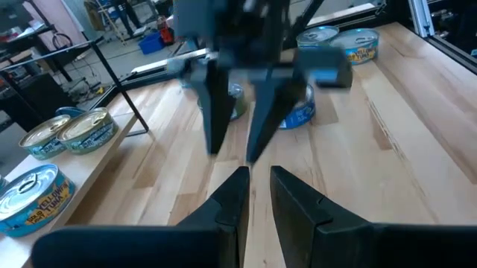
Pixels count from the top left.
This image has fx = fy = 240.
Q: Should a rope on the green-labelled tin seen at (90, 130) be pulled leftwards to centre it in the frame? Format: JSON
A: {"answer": "no"}
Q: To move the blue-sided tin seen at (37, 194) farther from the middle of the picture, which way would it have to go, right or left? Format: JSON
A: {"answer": "left"}
